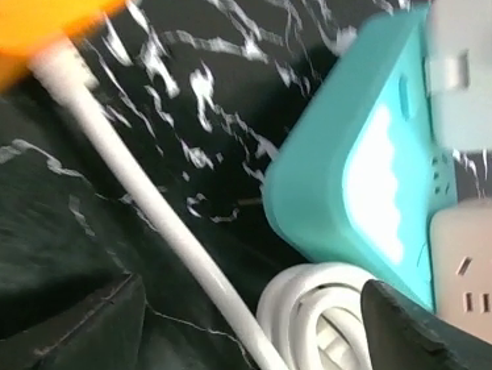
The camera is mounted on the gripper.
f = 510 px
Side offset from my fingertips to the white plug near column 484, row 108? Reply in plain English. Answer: Roughly 89 mm right.
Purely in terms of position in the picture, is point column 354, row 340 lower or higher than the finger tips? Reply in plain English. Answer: Point column 354, row 340 is lower in the picture.
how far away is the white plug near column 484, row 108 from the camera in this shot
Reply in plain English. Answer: 198 mm.
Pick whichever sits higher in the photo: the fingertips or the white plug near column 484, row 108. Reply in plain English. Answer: In the photo, the white plug near column 484, row 108 appears higher than the fingertips.
